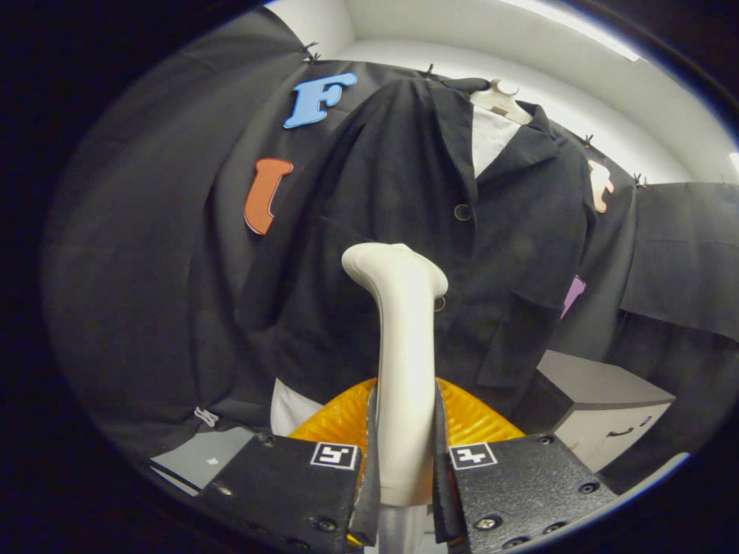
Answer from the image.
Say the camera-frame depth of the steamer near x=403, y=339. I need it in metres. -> approx. 0.118 m
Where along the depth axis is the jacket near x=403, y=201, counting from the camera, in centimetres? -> approx. 25.9 cm
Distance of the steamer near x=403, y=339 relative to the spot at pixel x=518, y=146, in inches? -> approx. 13.3 in
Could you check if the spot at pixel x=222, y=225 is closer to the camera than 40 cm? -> no
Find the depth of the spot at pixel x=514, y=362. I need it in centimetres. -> approx. 25.8 cm
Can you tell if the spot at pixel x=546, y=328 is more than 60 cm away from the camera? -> no
